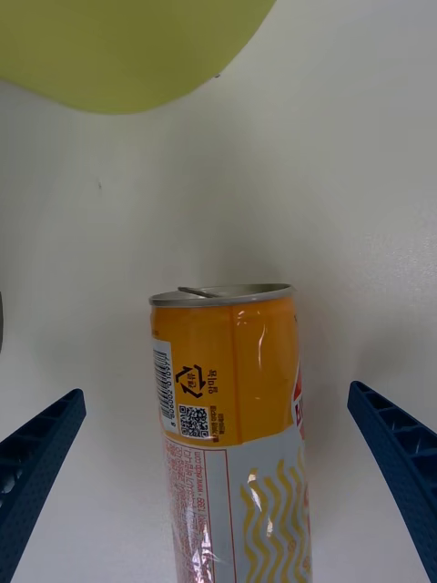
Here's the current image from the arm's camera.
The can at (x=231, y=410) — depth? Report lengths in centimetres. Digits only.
11

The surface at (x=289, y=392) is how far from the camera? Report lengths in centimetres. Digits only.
12

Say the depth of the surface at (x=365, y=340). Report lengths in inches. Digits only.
6

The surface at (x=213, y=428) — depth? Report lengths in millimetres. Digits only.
108

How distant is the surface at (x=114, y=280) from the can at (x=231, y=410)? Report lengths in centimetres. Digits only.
10

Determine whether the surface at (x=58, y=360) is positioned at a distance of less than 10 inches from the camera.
Yep.

